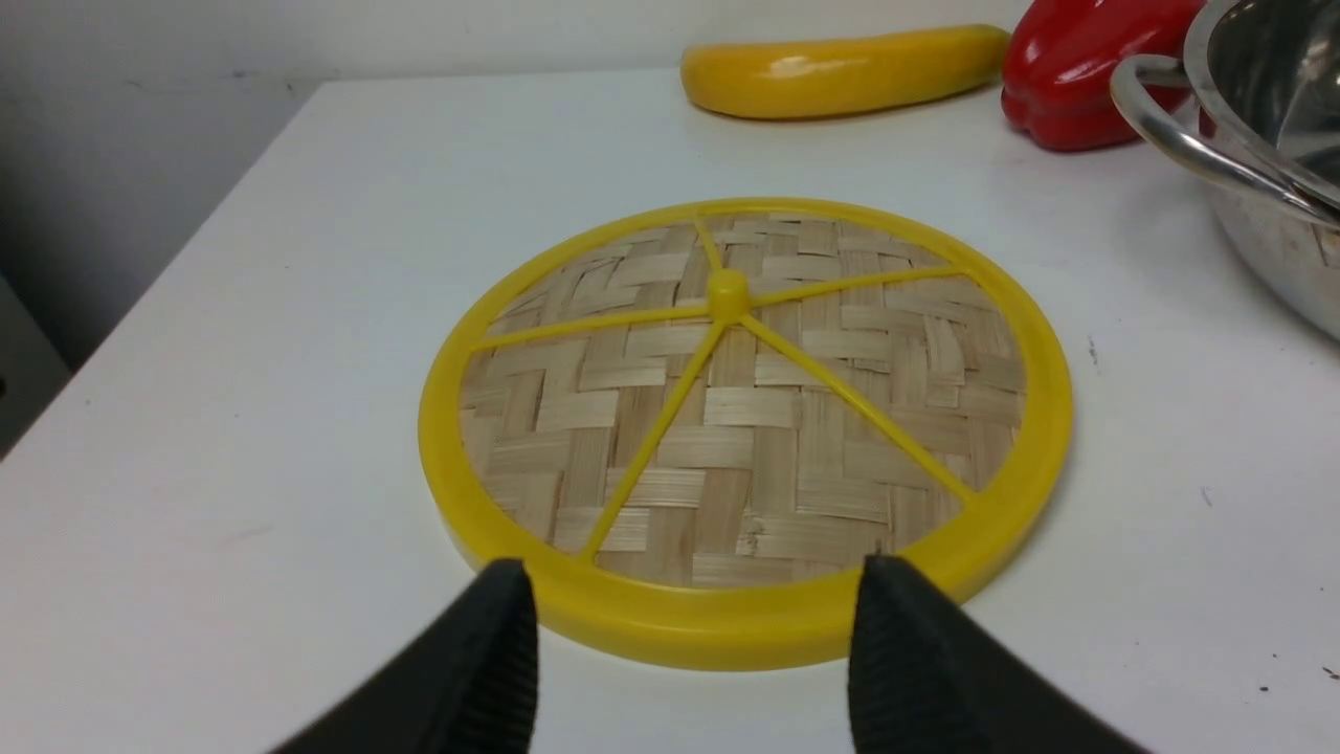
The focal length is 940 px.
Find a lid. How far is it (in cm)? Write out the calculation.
Location: (746, 396)
Edge pixels: (420, 434), (1068, 434)
Span in pixels = 1068 - 420 = 648 px
Physical span ≈ 20.2 cm
Depth = focal length * physical span / span in pixels = 940 * 20.2 / 648 = 29.3 cm
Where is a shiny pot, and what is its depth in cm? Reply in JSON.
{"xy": [1258, 69], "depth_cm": 38.3}
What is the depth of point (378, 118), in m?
0.507
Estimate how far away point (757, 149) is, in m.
0.457
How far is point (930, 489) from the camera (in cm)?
27.3
